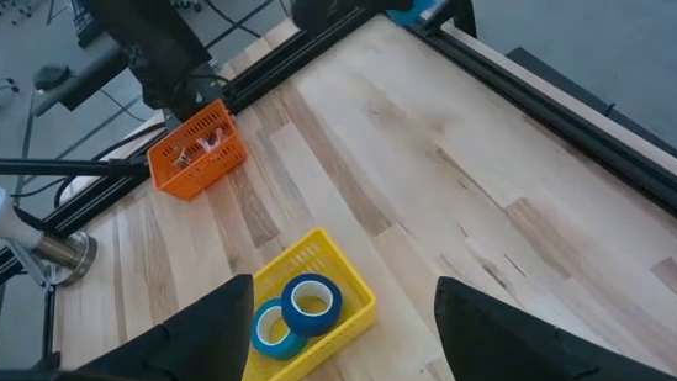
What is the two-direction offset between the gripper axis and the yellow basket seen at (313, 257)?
Left by 0.2 inches / down by 5.3 inches.
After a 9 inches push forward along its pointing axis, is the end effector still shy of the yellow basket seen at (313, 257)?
Yep.
